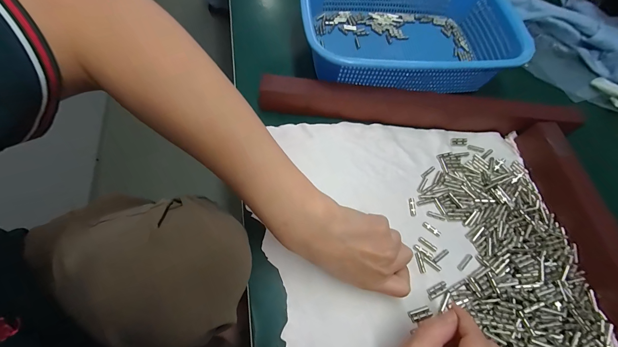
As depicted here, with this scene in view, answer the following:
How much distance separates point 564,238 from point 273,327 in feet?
1.042

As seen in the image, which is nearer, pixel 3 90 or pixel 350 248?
pixel 3 90

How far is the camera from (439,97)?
33.3 cm

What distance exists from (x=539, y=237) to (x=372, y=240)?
0.208 m

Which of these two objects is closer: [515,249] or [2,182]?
[515,249]

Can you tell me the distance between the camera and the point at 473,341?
18.7 centimetres

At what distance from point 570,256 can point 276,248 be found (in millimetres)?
307

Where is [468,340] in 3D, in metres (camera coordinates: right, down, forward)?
(0.112, 0.117, 0.188)

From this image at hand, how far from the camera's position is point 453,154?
0.337m

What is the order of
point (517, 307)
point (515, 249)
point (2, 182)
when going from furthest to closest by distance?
point (2, 182) > point (515, 249) > point (517, 307)

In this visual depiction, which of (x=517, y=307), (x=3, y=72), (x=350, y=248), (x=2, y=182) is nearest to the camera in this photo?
(x=3, y=72)

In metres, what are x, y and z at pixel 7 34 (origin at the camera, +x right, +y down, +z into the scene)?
(-0.139, -0.064, 0.124)

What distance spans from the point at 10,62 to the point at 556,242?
453 millimetres

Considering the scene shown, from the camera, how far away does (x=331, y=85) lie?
0.327 metres

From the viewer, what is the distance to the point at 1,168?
35.9 centimetres

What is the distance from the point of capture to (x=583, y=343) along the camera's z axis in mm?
240

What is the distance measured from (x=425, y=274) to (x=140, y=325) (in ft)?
0.819

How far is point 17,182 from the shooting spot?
0.383 metres

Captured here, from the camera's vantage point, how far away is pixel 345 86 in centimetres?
32.8

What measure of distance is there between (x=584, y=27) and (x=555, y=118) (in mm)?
213

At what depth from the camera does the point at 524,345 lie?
0.239 m

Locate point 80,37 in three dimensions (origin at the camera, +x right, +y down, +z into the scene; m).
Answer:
(-0.128, -0.076, 0.150)
